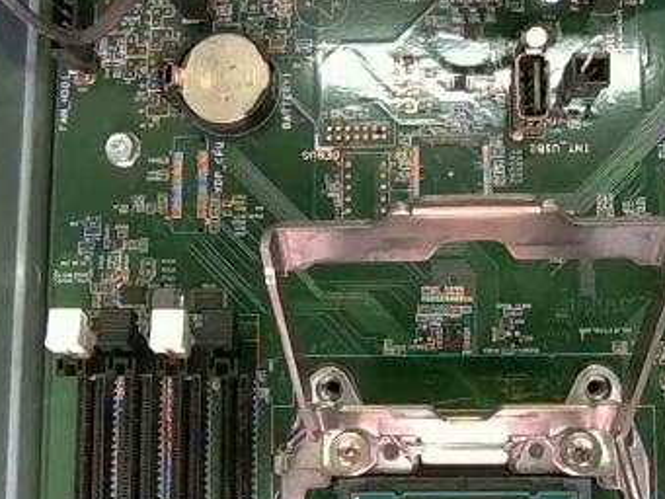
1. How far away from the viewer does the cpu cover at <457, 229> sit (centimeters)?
about 16 cm
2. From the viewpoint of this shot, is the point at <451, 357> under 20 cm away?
yes
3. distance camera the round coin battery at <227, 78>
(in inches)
about 7 in
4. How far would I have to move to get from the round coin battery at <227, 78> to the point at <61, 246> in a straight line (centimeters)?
about 5 cm
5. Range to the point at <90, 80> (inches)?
about 7 in
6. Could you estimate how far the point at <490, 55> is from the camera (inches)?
about 7 in
